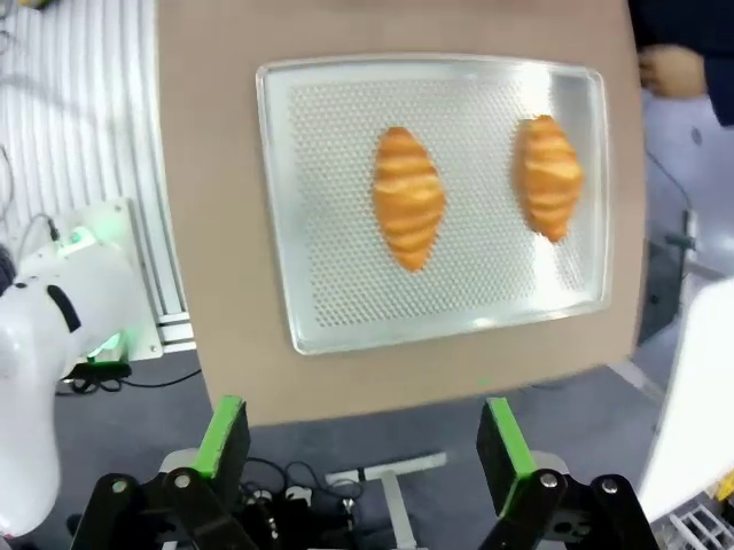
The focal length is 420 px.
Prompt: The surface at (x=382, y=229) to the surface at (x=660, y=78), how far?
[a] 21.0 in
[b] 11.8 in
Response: a

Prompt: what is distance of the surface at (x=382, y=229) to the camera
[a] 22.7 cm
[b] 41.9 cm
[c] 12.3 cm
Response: b

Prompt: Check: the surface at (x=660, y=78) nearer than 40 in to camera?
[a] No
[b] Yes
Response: b

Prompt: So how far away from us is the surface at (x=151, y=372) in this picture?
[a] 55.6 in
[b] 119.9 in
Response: a

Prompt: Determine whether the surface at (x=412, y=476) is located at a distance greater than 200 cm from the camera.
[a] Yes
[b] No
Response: b

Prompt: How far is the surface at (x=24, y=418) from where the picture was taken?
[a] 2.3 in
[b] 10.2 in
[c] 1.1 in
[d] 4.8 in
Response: b

